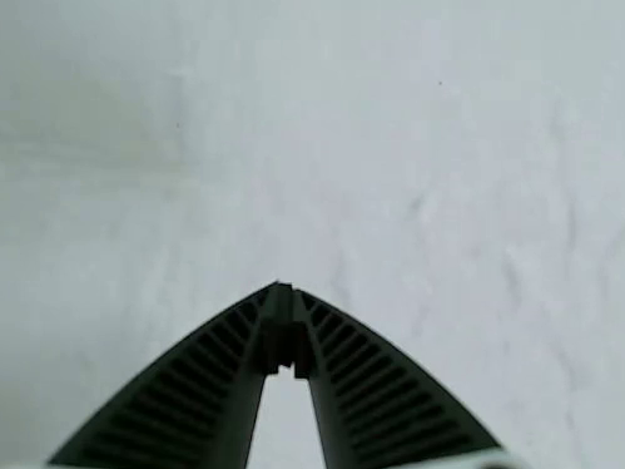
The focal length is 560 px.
depth from camera for the surface at (174, 374)
Round it.
~10 cm.
If I'm looking through this camera, how far away is the surface at (335, 49)? Round it.
~19 cm.
Order the surface at (154, 410) and the surface at (72, 24) by distance to the camera: which is closest?
The surface at (154, 410).
What's the depth to the surface at (422, 115)? Round it.
~19 cm.
From the camera, how far is the surface at (192, 166)? Round it.
~19 cm.
Compute the depth of the surface at (383, 95) in camera coordinates. Round it.
~19 cm.
